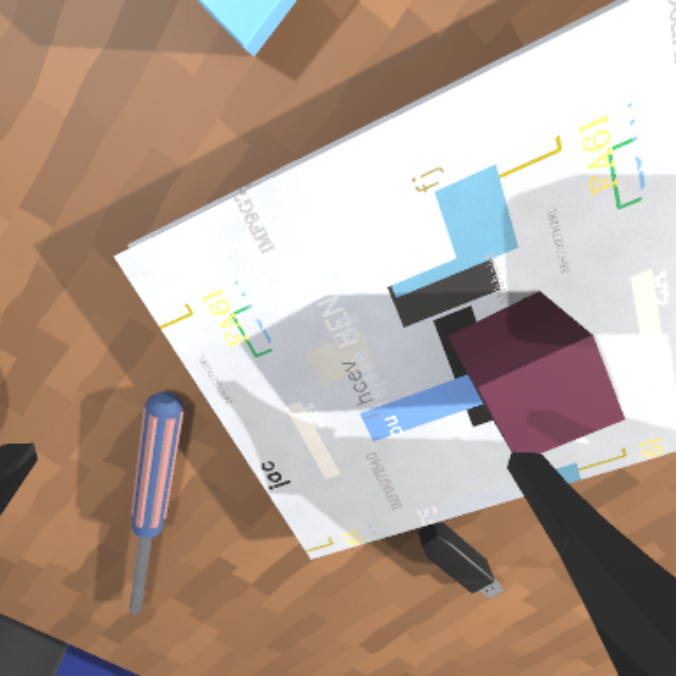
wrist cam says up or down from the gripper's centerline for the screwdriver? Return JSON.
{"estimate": "down"}
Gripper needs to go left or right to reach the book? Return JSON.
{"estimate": "right"}
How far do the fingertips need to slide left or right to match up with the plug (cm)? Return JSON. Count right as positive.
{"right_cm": 8.2}
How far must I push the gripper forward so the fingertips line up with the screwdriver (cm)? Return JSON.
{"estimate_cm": 7.5}
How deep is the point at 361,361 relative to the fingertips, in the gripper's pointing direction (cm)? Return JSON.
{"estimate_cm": 7.2}
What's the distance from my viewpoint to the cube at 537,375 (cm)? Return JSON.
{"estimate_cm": 13.6}
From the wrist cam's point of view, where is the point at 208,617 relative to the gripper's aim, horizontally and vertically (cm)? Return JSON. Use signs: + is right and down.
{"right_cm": -4.0, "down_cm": 19.0}
